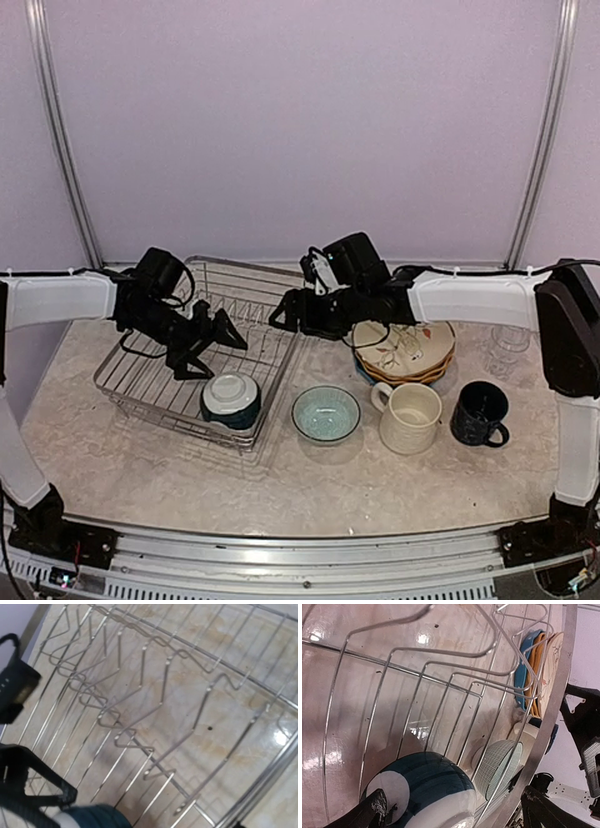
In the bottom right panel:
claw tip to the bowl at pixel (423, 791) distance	2.0 cm
